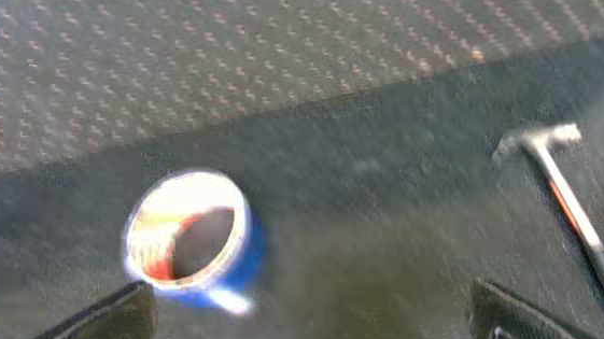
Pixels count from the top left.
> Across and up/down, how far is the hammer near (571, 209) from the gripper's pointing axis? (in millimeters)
183 mm to the right, then 65 mm down.
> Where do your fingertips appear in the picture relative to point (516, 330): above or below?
Above.
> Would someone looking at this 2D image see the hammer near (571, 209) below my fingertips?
No.
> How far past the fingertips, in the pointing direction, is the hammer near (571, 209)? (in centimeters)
14.0 cm.
